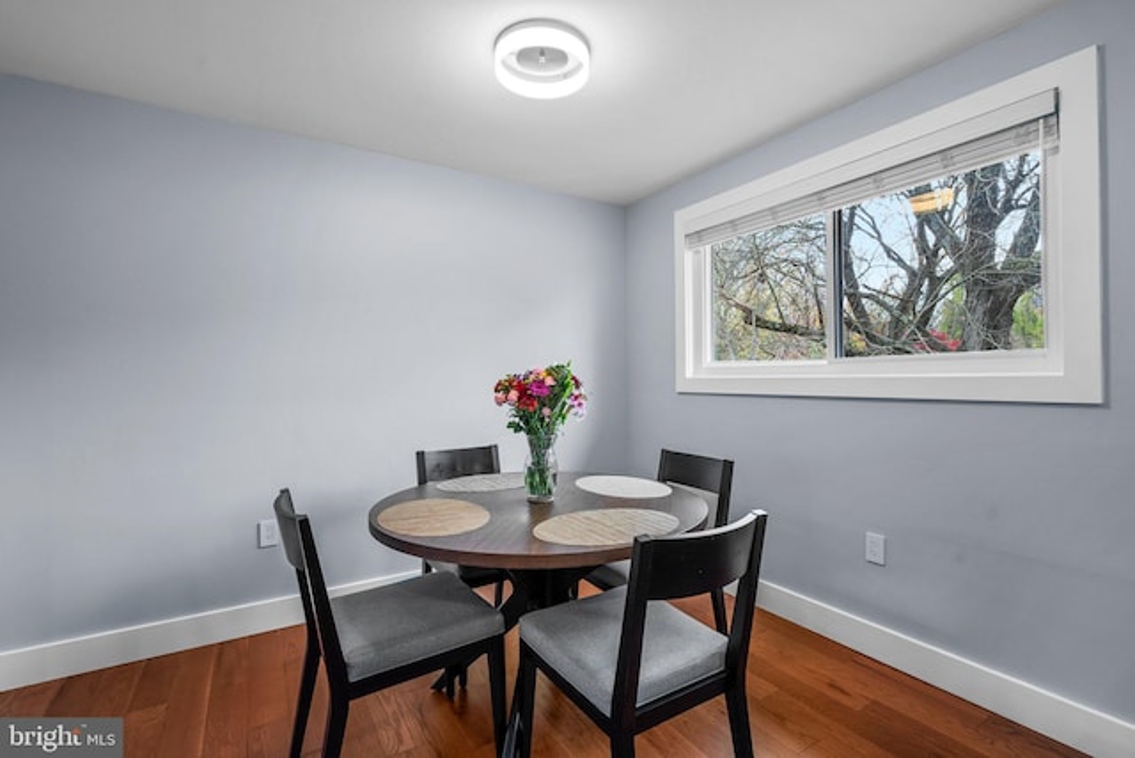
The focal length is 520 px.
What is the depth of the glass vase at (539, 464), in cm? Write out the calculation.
Edge pixels: (541, 433), (541, 503)
True span ≈ 23.9 cm
Span in pixels = 503 - 433 = 70 px
Distance = focal length × true span / span in pixels = 520 × 23.9 / 70 = 177.5 cm
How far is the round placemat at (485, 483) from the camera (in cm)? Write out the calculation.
Edge pixels: (435, 487), (525, 480)
True span ≈ 36.1 cm
Span in pixels = √((525 - 435)² + (487 - 480)²) = 90 px
Distance = focal length × true span / span in pixels = 520 × 36.1 / 90 = 208.6 cm
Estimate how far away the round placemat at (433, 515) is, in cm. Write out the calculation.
Edge pixels: (376, 517), (490, 517)
True span ≈ 34.5 cm
Span in pixels = 490 - 376 = 114 px
Distance = focal length × true span / span in pixels = 520 × 34.5 / 114 = 157.4 cm
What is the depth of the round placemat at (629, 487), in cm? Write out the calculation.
Edge pixels: (574, 483), (672, 490)
True span ≈ 38.1 cm
Span in pixels = √((672 - 574)² + (490 - 483)²) = 98 px
Distance = focal length × true span / span in pixels = 520 × 38.1 / 98 = 202.2 cm
